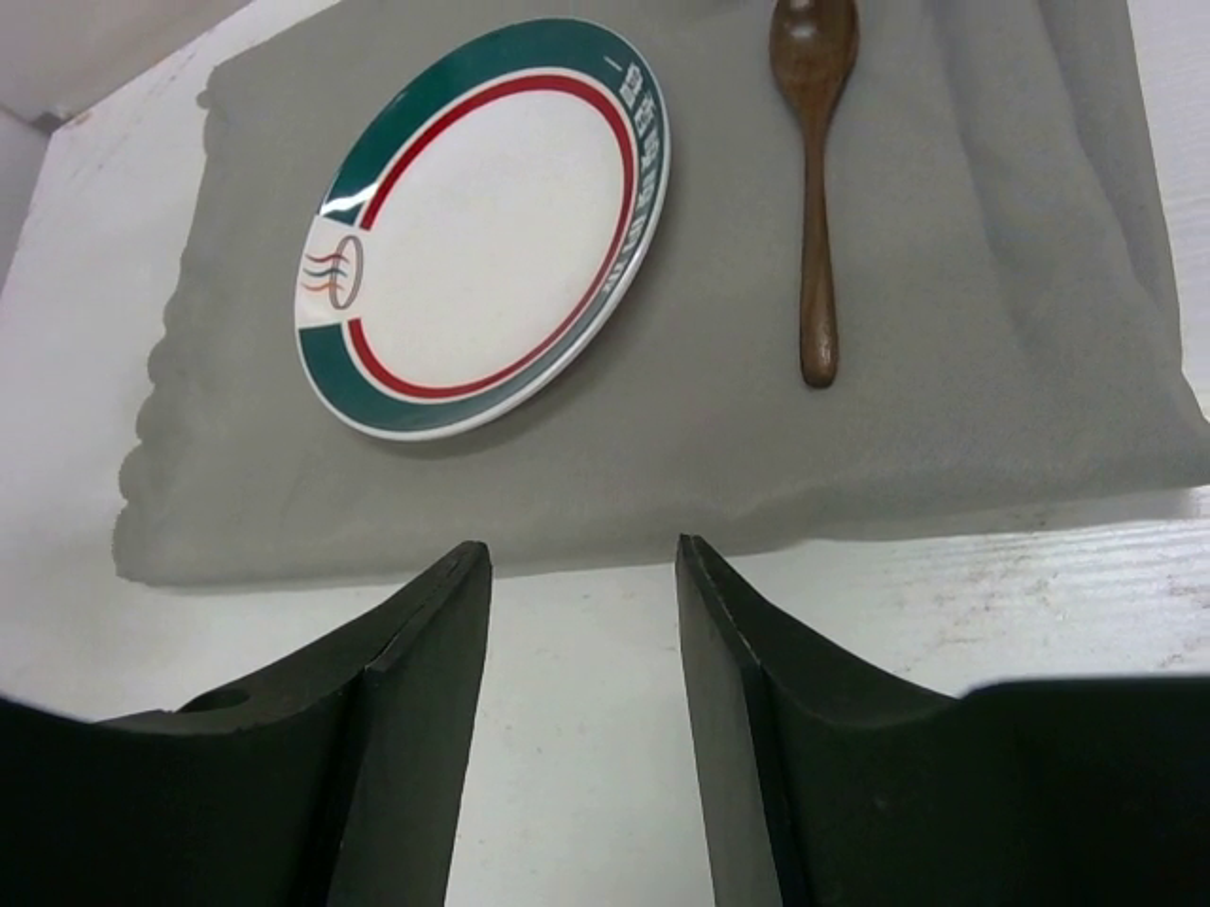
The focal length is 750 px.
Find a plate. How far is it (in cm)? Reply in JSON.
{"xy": [484, 222], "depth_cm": 33.5}
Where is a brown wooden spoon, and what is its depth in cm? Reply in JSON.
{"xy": [813, 38], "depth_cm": 26.2}
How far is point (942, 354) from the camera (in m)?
0.216
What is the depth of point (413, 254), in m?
0.354
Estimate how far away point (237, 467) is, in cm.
37.9
